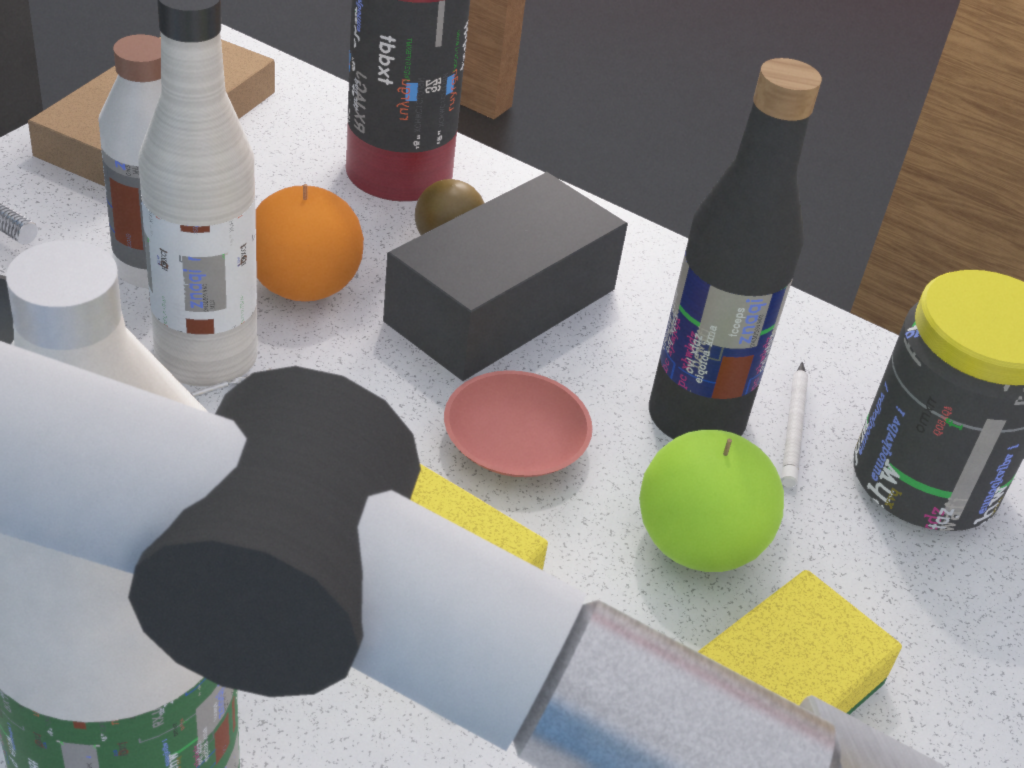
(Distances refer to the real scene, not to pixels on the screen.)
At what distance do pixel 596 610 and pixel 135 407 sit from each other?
0.368 feet

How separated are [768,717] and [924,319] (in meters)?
0.465

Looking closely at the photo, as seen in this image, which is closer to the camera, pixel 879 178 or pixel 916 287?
pixel 916 287

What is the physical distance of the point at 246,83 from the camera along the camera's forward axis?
1.012 m

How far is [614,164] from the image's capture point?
8.454 feet

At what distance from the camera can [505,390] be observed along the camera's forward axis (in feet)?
2.712

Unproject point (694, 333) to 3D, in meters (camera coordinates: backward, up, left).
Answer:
(-0.774, 0.028, -0.100)

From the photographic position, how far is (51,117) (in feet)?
3.106

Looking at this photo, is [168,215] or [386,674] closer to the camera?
[386,674]

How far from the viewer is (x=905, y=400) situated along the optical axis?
0.753m

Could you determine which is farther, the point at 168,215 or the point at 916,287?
the point at 916,287

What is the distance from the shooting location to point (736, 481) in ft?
2.333

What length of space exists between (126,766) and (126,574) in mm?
102

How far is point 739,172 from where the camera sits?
720 millimetres

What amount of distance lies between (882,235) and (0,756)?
174.7 centimetres

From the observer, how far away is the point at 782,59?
0.700m

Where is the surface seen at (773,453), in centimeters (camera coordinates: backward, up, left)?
(-82.7, -4.1, -15.3)
